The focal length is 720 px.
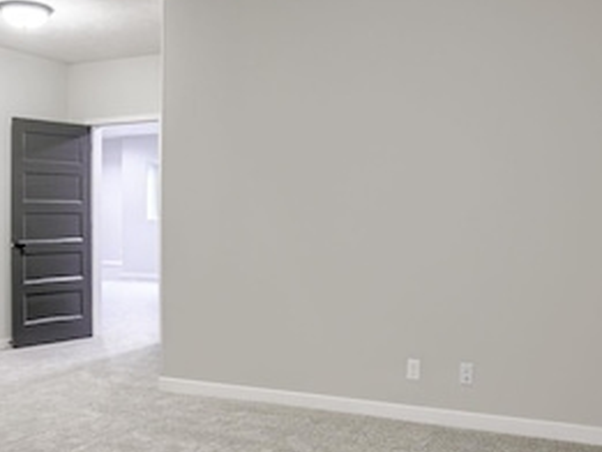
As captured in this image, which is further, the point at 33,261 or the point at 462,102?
the point at 33,261

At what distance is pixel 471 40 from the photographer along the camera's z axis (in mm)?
4239

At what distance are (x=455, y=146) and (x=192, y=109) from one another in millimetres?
1871

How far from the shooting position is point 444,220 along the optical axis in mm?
4300

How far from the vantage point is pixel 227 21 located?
493cm

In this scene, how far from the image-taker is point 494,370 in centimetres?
418

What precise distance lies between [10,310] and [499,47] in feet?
16.6

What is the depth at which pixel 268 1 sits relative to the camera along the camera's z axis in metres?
4.80

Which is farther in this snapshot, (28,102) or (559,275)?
(28,102)

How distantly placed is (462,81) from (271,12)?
1387 millimetres

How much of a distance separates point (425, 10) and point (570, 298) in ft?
6.17

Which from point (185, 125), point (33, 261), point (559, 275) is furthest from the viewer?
point (33, 261)

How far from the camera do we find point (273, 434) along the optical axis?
13.3 feet

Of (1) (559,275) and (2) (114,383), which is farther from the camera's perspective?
(2) (114,383)

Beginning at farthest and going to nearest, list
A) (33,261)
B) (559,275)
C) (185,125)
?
(33,261) > (185,125) > (559,275)

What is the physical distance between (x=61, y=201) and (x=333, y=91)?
143 inches

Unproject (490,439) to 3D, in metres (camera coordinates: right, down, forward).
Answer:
(1.05, 1.19, 4.02)

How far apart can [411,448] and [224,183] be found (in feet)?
7.08

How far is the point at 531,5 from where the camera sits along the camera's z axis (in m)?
4.10

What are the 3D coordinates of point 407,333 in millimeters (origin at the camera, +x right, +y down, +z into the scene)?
(643, 659, 4402)

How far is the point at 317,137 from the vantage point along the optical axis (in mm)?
4657

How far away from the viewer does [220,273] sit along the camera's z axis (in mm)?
4953

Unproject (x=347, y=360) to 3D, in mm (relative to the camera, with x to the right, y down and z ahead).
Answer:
(288, 861, 4561)
